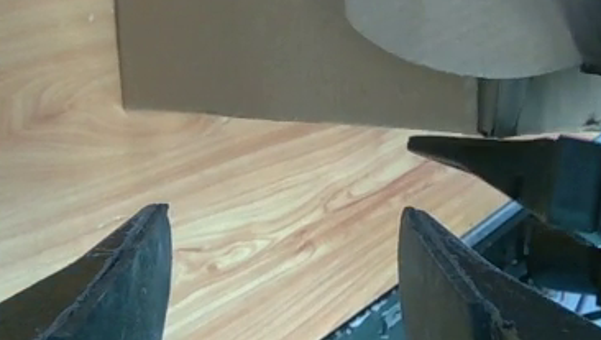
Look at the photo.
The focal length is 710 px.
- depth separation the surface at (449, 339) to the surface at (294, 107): 14.7 cm
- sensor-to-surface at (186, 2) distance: 28.2 cm
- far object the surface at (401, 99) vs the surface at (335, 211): the surface at (335, 211)
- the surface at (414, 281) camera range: 12.8 cm
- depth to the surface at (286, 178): 40.7 cm
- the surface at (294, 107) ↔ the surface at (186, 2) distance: 7.1 cm
